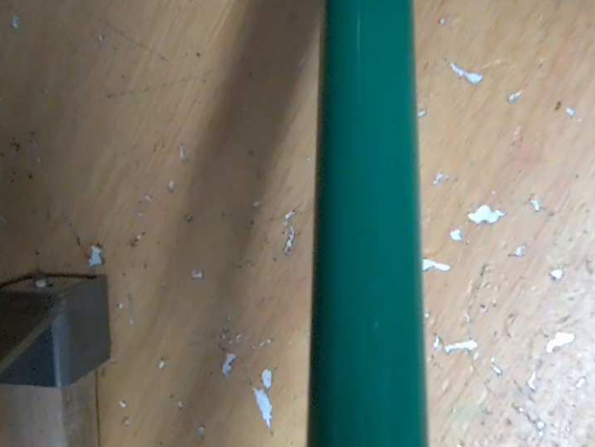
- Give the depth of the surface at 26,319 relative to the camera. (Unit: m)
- 0.173 meters
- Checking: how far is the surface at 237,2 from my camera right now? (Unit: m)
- 0.194 meters
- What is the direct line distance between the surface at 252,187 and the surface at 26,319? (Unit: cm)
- 8.0 centimeters
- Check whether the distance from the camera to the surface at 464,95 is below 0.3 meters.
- yes
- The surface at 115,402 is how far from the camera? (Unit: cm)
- 22.1 centimeters
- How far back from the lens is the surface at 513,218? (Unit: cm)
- 18.6 centimeters
